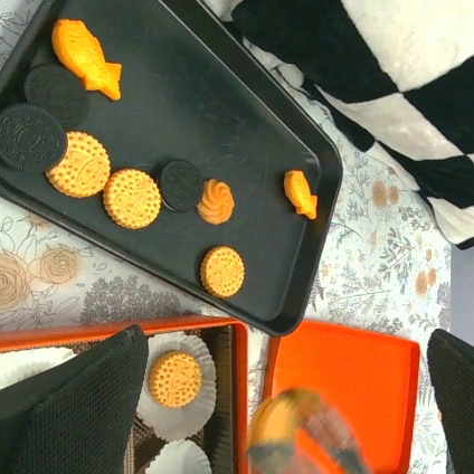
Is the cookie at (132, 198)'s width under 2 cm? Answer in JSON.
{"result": false}
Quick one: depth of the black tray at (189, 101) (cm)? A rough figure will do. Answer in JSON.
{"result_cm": 44}
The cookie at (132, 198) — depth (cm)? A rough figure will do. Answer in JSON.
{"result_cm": 38}
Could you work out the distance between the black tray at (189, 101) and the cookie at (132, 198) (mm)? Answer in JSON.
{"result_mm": 117}
